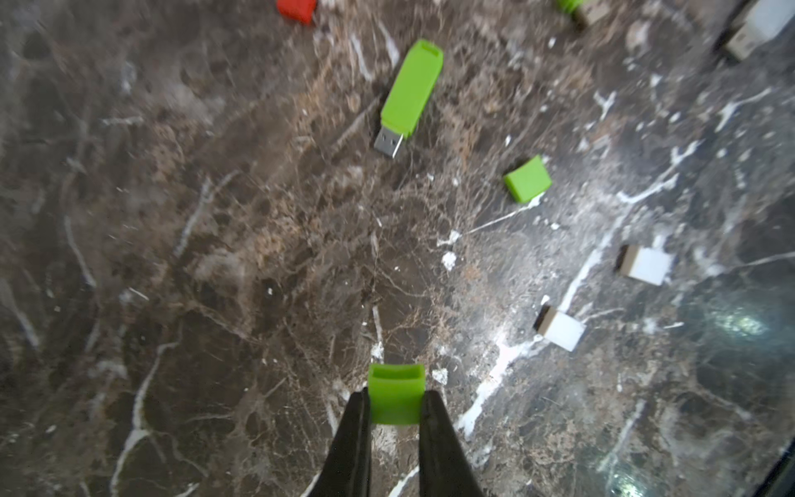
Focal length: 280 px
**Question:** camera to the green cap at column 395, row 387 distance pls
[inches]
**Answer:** about 3.5 in

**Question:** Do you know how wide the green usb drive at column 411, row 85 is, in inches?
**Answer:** about 0.7 in

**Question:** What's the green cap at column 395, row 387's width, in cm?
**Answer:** about 1.7 cm

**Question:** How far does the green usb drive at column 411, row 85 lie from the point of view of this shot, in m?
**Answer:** about 0.143 m

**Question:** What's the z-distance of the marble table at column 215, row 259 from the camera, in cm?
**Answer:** about 16.3 cm

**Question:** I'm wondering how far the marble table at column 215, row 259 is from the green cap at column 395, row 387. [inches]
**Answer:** about 5.2 in

